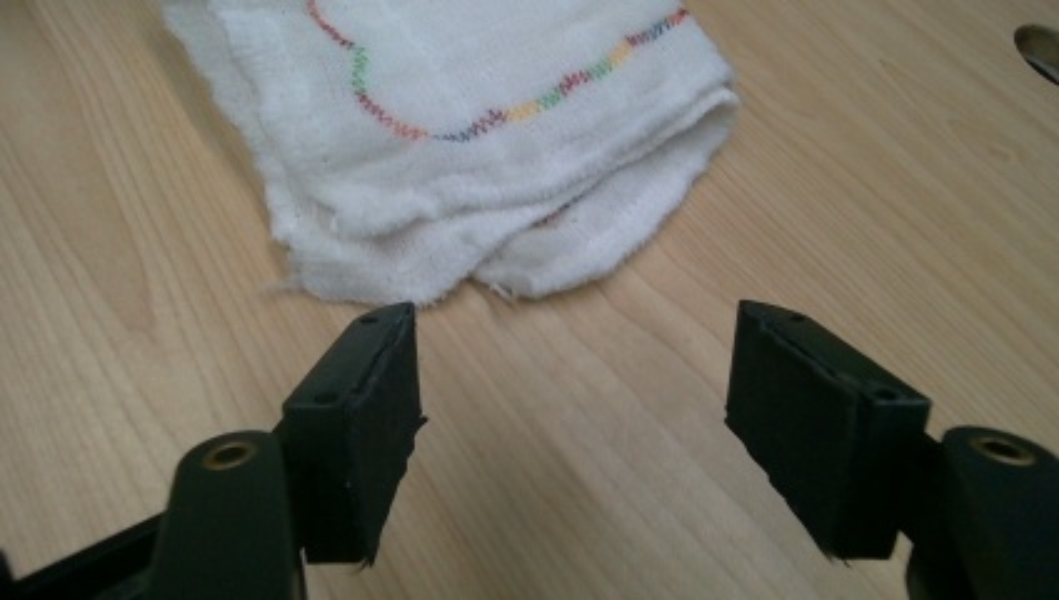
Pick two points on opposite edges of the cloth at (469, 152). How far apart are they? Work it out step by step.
Actual size: about 15.0 cm
Endpoints: (253, 152), (713, 152)
Apparent size = 713 - 253 = 460 px
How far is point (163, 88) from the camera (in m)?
0.166
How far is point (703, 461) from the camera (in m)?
0.145
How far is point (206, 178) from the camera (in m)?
0.155
